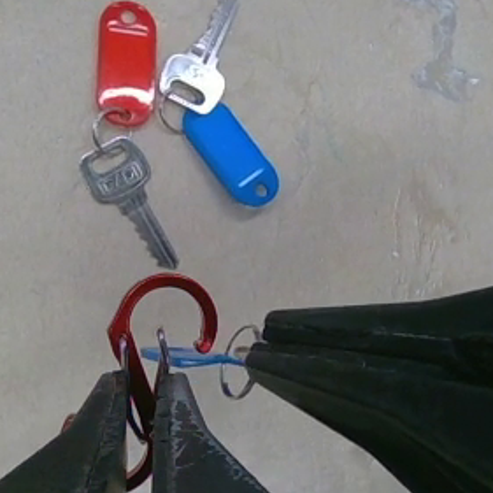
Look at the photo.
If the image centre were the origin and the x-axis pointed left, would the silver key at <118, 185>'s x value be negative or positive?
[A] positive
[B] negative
A
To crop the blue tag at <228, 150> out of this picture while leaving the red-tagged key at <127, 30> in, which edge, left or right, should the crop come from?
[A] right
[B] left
A
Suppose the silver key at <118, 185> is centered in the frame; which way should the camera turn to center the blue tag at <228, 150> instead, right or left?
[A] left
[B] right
B
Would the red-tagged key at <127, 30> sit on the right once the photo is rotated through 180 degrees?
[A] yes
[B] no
A
